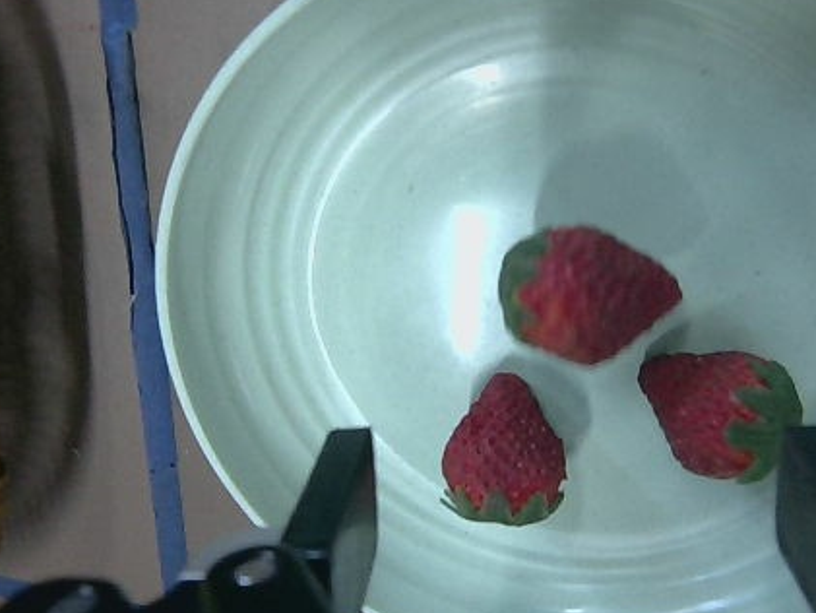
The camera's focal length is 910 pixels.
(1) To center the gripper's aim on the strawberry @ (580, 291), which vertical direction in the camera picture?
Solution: Looks like up.
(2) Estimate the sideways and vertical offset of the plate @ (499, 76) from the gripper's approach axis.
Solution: You'd move 16 millimeters left and 67 millimeters up.
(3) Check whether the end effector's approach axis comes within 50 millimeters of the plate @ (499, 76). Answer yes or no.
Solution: no
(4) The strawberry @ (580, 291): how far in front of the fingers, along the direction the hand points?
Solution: 45 millimeters ahead.
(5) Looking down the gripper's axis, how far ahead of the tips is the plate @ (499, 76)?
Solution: The plate @ (499, 76) is 58 millimeters ahead.
